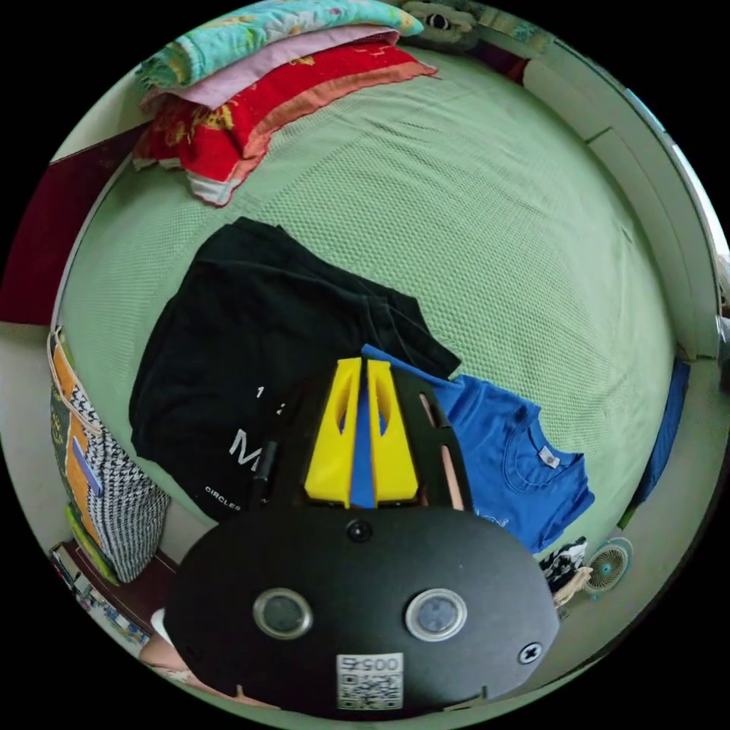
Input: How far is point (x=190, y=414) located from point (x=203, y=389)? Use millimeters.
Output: Roughly 43 mm.
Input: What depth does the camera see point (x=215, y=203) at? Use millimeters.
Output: Roughly 226 mm.
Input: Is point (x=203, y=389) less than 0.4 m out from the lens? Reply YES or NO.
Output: YES.
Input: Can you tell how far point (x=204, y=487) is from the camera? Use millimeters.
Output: Roughly 244 mm.
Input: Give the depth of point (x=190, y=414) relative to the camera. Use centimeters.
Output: Roughly 20.8 cm.
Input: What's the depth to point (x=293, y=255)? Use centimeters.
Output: Roughly 19.4 cm.
